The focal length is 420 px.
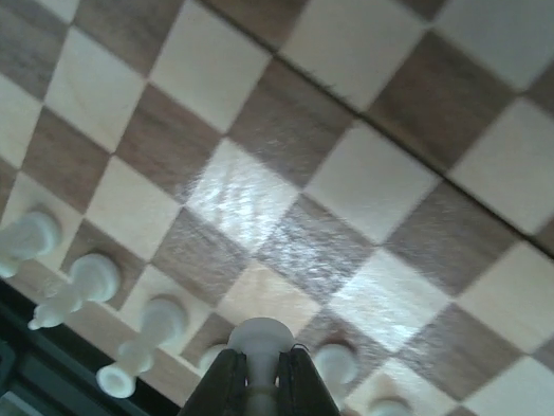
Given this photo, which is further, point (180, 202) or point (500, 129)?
point (180, 202)

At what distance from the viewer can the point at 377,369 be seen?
0.495 feet

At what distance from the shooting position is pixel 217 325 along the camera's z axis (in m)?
0.159

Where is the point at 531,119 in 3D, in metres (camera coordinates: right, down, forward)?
(0.069, -0.024, 0.115)

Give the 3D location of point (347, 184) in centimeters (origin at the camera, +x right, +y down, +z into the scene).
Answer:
(2.2, -0.7, 13.1)

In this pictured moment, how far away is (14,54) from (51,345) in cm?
15.6

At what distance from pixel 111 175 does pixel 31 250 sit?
0.043 meters

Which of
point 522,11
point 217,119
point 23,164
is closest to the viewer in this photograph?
point 522,11

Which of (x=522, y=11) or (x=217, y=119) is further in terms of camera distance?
(x=217, y=119)

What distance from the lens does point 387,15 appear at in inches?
4.48

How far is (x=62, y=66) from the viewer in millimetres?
138

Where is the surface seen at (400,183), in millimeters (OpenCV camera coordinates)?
(37, -7, 127)

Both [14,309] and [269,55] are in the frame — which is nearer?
[269,55]

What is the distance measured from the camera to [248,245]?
14.5 cm

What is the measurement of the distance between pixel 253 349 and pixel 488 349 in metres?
0.093

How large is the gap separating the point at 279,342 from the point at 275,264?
0.054 m

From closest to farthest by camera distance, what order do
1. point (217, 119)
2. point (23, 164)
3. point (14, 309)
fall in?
point (217, 119)
point (23, 164)
point (14, 309)

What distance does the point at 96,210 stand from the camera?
0.153 m

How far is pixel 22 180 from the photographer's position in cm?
15.6

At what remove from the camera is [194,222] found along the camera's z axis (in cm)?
14.7

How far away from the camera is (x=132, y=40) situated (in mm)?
130

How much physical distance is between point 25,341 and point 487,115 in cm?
24.8

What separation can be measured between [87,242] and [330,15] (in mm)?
119
